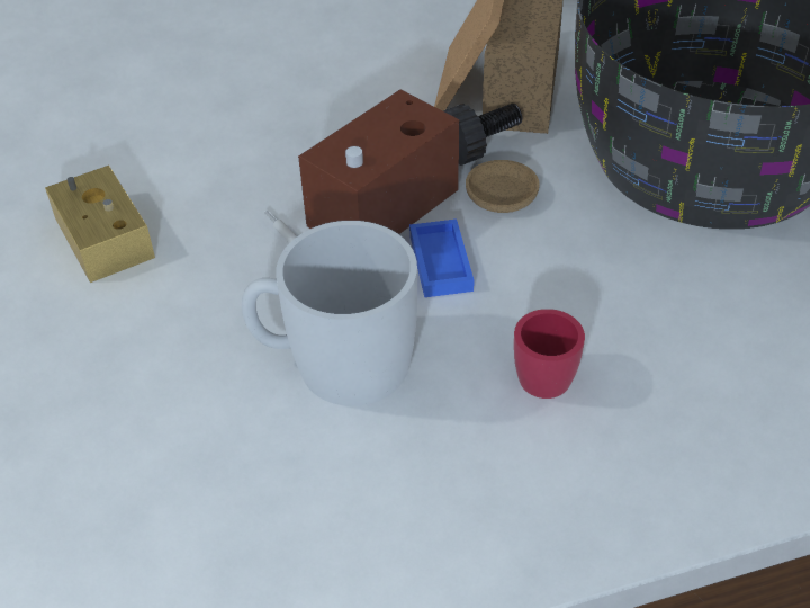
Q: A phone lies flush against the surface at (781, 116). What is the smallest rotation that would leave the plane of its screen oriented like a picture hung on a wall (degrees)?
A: 0°
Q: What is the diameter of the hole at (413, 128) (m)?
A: 0.020m
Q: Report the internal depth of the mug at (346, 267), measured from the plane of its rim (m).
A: 0.087m
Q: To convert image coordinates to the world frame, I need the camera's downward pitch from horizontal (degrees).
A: 46°
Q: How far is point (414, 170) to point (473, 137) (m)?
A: 0.081m
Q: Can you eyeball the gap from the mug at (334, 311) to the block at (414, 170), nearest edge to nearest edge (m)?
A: 0.057m
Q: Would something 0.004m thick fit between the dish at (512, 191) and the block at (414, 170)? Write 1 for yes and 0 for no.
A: 1
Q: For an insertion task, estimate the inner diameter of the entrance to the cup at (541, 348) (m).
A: 0.038m
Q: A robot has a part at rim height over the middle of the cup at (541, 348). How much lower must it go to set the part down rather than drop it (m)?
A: 0.044m
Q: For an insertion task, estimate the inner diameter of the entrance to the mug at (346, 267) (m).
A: 0.083m
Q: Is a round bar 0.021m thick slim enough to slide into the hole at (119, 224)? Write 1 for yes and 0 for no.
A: 0
